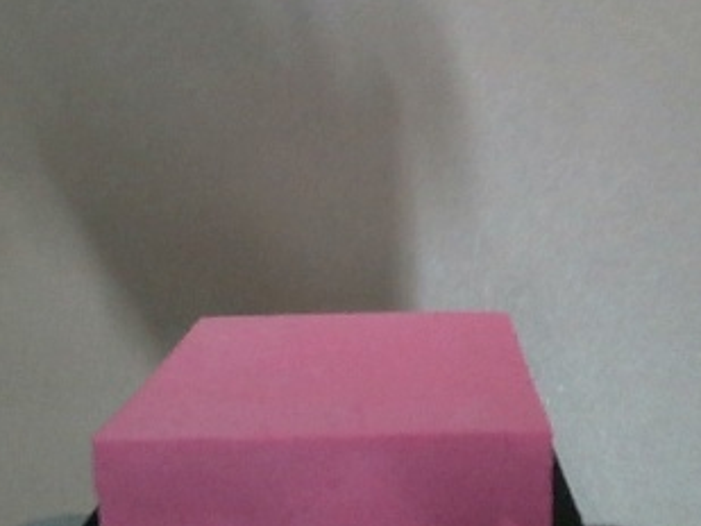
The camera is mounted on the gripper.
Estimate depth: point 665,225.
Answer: It's roughly 21.9 centimeters from the lens.
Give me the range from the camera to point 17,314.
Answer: 22.3 centimeters.
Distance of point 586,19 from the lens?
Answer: Around 20.3 centimeters.
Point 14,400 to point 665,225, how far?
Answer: Roughly 17.0 centimeters.
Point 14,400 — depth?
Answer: Roughly 22.9 centimeters from the viewpoint.
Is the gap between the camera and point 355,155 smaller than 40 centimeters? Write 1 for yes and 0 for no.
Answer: 1
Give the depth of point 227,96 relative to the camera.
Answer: Somewhere near 20.8 centimeters.
